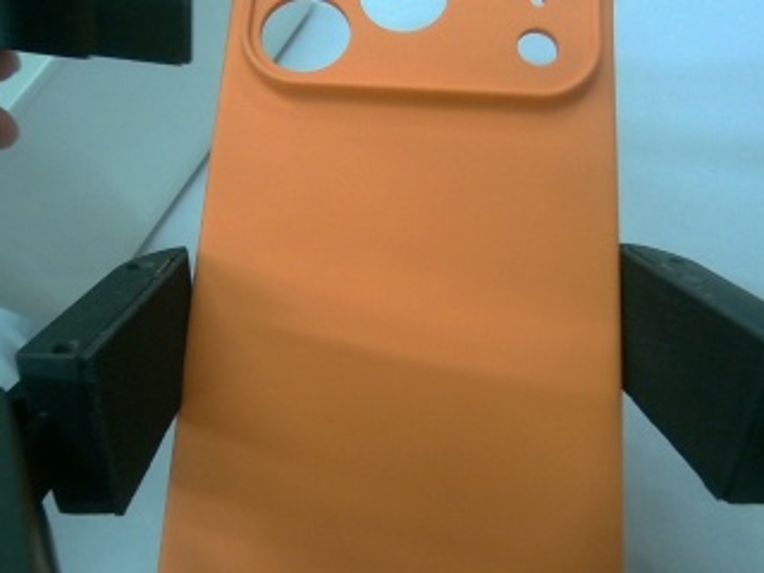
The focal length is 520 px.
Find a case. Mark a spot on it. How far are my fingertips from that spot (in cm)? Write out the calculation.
Where the fingertips would meet: at (403, 316), depth ≈ 11.2 cm
Case: at (407, 297), depth ≈ 8.3 cm
Forward = object depth - fingertip depth = 8.3 - 11.2 = -2.9 cm
Right of the fingertips ≈ -0.2 cm
Down from the fingertips ≈ -0.5 cm
Distance = √(forward² + right² + down²) = √((-2.9)² + (-0.2)² + (-0.5)²) = 2.9 cm
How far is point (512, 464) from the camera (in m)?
0.079
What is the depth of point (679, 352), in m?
0.073
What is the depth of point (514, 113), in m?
0.086
